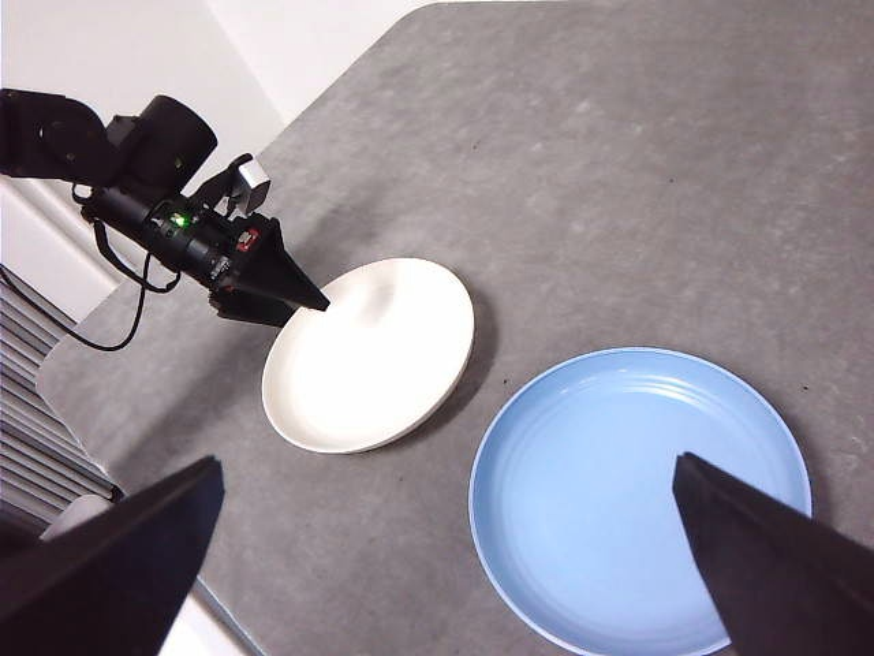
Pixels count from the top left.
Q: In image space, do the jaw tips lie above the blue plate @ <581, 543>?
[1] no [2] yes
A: [2]
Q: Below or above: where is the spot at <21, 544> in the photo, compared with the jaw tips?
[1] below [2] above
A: [1]
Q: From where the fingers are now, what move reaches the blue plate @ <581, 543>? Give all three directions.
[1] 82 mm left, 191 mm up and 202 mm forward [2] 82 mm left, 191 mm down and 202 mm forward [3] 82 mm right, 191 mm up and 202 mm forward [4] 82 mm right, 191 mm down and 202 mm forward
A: [4]
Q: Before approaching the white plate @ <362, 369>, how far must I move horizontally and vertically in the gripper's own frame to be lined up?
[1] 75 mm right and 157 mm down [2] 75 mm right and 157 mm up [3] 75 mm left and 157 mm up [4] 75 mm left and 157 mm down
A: [4]
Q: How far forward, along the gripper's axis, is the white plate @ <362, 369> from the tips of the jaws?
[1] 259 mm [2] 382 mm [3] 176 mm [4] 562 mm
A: [2]
